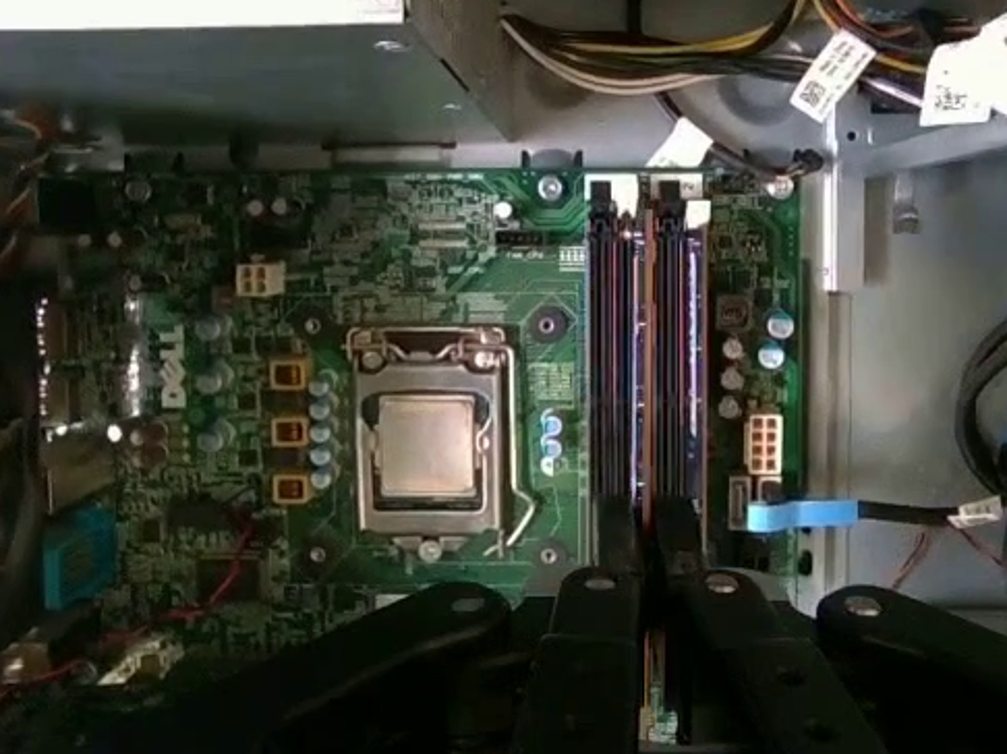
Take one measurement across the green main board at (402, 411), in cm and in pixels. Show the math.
Actual size ≈ 16.3 cm
Edge pixels: (84, 415), (583, 409)
Size in pixels = √((583 - 84)² + (415 - 409)²) = 499 px
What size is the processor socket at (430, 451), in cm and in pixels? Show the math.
Actual size ≈ 6.7 cm
Edge pixels: (430, 328), (430, 537)
Size in pixels = 537 - 328 = 209 px
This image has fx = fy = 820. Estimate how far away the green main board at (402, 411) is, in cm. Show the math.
Depth = focal length × actual size / size in pixels = 820 × 16.3 / 499 = 26.8 cm
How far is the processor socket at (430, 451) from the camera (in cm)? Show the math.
Depth = focal length × actual size / size in pixels = 820 × 6.7 / 209 = 26.3 cm
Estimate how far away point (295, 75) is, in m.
0.15
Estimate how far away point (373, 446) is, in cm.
25.9
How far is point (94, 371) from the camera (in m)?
0.27
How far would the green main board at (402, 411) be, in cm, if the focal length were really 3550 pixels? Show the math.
Depth = focal length × actual size / size in pixels = 3550 × 16.3 / 499 = 116.0 cm
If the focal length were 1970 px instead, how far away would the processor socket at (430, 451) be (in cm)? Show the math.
Depth = focal length × actual size / size in pixels = 1970 × 6.7 / 209 = 63.2 cm
